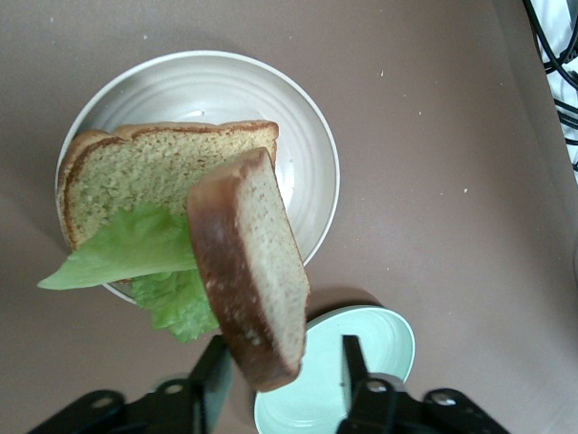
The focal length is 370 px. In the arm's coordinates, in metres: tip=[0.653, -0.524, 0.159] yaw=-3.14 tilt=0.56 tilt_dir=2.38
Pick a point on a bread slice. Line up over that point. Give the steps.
Bread slice: pixel (137, 164)
Going straight down, the gripper lands at: (285, 354)
Offset right in the picture ~ -0.044 m
Offset up in the picture ~ 0.056 m
Picture right, in the arm's axes = (cos(yaw), sin(yaw)) = (cos(-3.14), sin(-3.14)) = (-1.000, -0.002)
Picture up, in the arm's axes = (-sin(yaw), cos(yaw)) = (0.002, -1.000)
Move = offset right * picture right + offset up * picture up = -0.044 * (-1.000, -0.002) + 0.056 * (0.002, -1.000) = (0.044, -0.056) m
Goal = tip + move = (0.653, -0.524) + (0.044, -0.056) = (0.697, -0.580) m
Distance to move = sqrt(0.044**2 + (-0.056)**2) = 0.071 m
Already lined up (within 0.02 m)? 0.071 >= 0.02, so no
